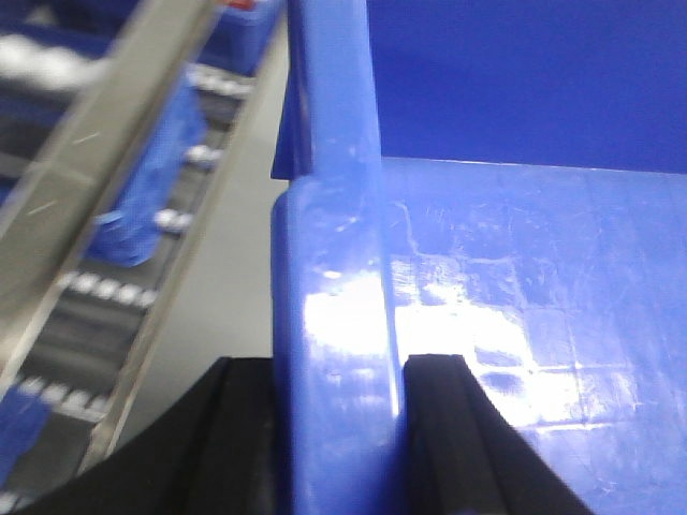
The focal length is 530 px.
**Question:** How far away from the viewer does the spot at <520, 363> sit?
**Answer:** 28.6 cm

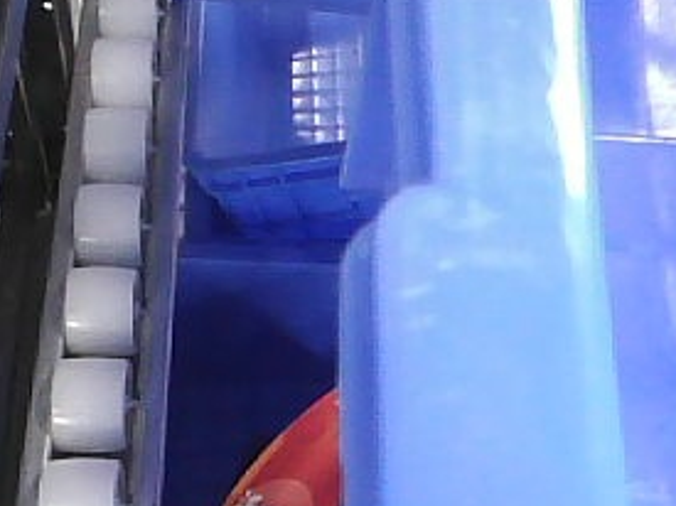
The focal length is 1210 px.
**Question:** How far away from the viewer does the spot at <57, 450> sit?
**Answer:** 38.9 cm

